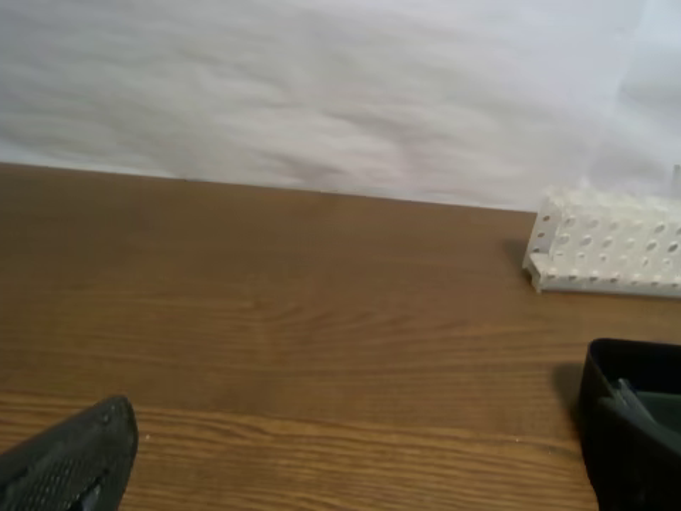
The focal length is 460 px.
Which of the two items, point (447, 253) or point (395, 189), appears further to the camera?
point (395, 189)

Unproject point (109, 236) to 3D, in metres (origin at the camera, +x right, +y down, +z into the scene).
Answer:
(-0.247, -0.021, 0.501)

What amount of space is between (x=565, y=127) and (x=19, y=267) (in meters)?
0.63

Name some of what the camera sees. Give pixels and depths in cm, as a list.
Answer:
- white backdrop (336, 85): 56.5 cm
- rack (629, 244): 43.8 cm

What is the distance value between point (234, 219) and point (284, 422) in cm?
30.6

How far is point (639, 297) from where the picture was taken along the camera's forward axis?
464mm

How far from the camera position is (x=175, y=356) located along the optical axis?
351 millimetres

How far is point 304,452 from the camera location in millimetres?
287

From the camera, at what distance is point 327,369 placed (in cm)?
35.0

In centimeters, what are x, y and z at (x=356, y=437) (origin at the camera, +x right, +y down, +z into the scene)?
(1.1, 11.9, 29.9)

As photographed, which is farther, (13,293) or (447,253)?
(447,253)

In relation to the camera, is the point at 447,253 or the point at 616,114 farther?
the point at 616,114

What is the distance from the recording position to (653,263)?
446 millimetres

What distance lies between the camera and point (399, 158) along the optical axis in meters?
0.61

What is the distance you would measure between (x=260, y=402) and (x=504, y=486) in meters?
0.17

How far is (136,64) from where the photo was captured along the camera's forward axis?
56.7cm

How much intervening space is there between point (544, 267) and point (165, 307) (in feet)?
1.19

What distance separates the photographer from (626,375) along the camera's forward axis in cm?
33.6
